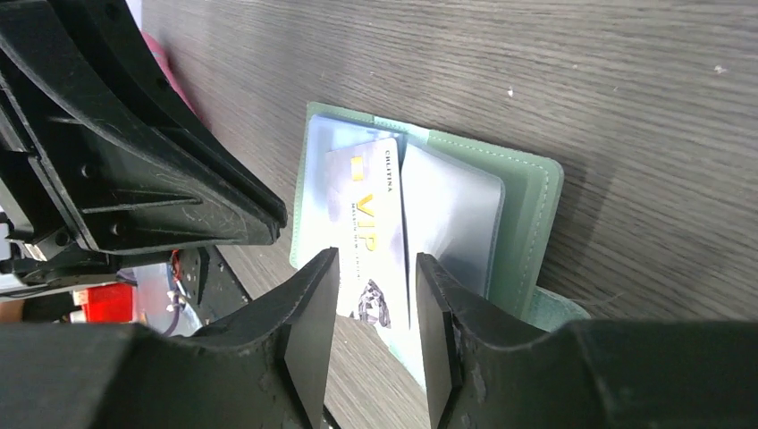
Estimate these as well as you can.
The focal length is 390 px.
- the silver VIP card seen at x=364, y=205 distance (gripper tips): 3.9 centimetres.
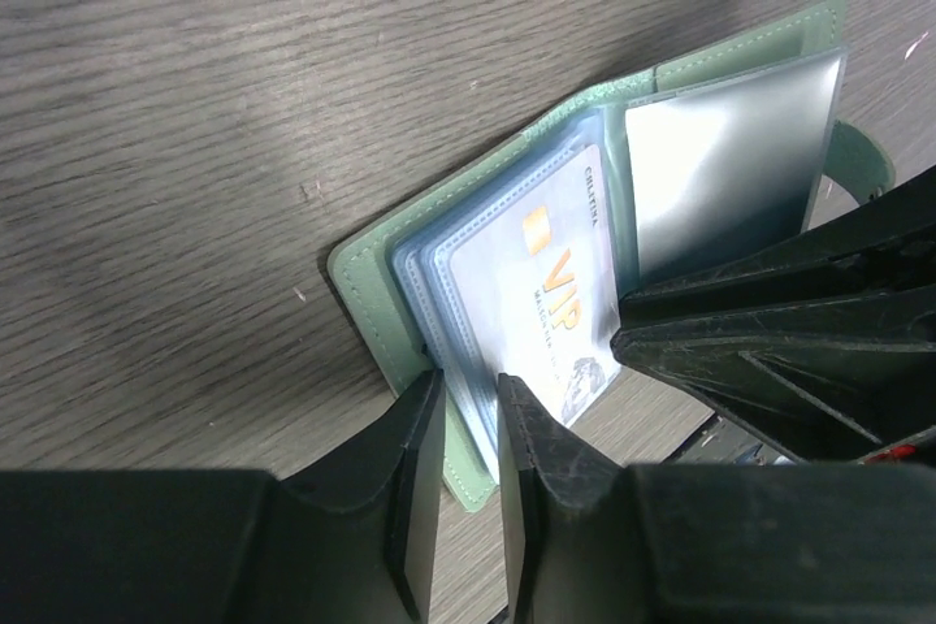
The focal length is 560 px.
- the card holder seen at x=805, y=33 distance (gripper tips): 13.2 centimetres.
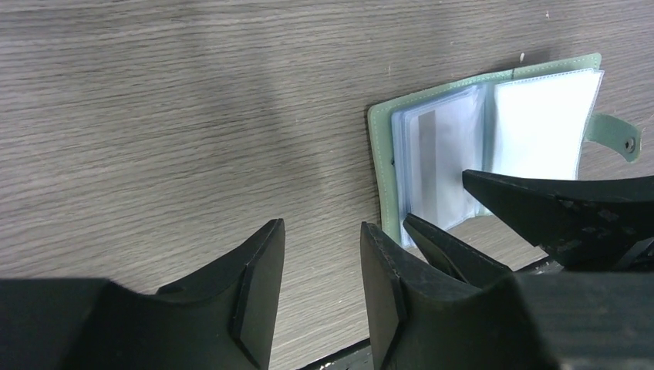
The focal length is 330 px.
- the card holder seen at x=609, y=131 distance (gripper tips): 20.4 centimetres.
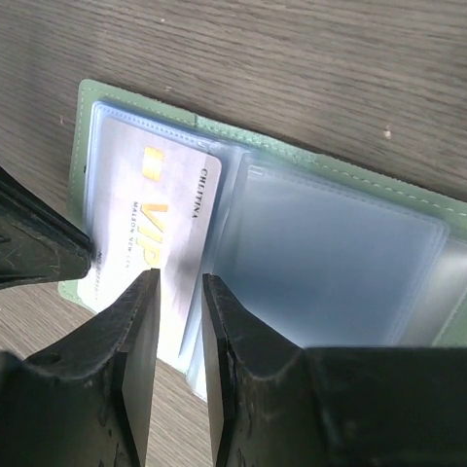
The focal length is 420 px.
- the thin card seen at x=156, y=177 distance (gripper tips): 3.8 centimetres.
